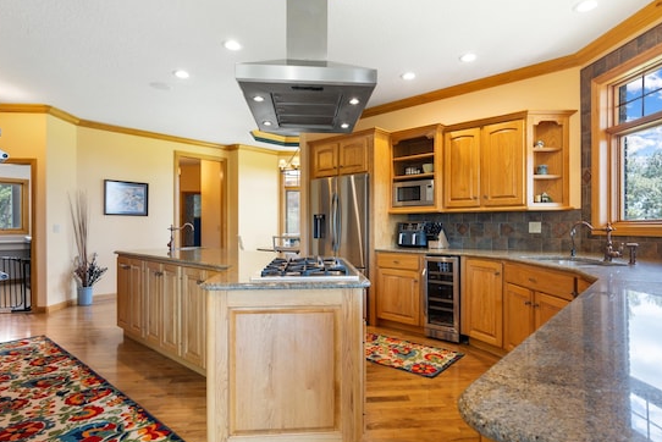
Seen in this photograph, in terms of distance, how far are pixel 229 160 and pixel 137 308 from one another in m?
4.07

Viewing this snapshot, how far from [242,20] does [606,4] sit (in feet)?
8.49

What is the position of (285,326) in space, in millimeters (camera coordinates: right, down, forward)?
(-214, 499, 1728)

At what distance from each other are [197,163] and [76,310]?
456 cm

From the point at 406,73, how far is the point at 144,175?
4.44 meters

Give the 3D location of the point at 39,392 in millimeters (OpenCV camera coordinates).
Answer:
(-1937, 1147, 2490)

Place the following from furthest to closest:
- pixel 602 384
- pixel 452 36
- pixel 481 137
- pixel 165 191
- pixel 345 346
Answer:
pixel 165 191, pixel 481 137, pixel 452 36, pixel 345 346, pixel 602 384

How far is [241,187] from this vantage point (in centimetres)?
682

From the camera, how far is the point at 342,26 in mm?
2872

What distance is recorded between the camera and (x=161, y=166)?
6.20 m

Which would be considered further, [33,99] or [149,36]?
[33,99]

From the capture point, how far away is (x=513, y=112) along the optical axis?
3358 millimetres

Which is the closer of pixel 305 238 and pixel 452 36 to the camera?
pixel 452 36

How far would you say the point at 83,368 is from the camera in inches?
114

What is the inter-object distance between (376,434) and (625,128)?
9.80ft

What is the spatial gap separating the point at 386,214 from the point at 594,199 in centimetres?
195

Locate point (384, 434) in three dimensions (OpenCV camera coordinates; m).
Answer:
(0.29, 1.14, 1.93)

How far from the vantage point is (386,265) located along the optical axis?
388cm

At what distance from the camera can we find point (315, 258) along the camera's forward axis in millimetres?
2628

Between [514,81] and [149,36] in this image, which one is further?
[514,81]

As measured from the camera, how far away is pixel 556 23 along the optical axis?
9.14 ft

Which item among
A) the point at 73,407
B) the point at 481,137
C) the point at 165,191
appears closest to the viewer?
the point at 73,407

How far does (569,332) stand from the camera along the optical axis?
2.67ft
